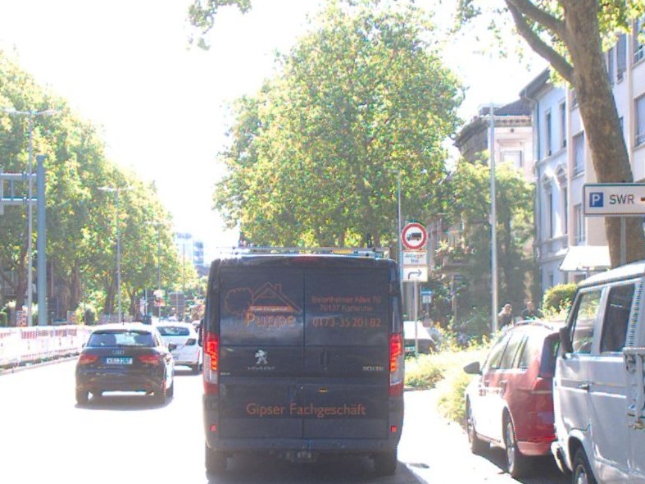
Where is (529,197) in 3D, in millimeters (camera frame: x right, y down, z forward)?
(10861, -2228, 69454)

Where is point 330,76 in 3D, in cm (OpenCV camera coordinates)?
(41, -796, 6745)

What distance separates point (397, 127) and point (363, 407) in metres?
54.8

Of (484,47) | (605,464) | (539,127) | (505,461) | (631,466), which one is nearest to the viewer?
(631,466)

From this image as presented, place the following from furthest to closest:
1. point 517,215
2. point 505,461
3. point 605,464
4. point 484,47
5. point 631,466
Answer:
point 517,215, point 484,47, point 505,461, point 605,464, point 631,466

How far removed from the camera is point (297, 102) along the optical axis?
7253 cm

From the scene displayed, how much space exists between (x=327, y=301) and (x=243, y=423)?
1.38m

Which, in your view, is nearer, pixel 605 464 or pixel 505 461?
pixel 605 464

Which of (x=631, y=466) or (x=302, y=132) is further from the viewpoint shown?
(x=302, y=132)

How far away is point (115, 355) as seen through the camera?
23935 mm

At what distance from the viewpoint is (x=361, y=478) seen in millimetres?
13069

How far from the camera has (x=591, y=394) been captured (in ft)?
30.8

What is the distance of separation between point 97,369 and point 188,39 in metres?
6.11

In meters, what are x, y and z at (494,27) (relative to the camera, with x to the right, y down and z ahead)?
(3.27, -3.87, 25.40)

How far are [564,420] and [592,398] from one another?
41.3 inches

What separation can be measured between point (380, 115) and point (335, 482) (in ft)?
192

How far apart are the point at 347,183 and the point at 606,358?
5984 cm

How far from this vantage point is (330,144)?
67378 mm

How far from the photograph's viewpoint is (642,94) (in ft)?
153

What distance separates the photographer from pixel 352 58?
67838 millimetres

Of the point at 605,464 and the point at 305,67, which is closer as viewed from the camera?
the point at 605,464

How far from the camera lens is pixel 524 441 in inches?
500

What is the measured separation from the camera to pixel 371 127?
6712 cm
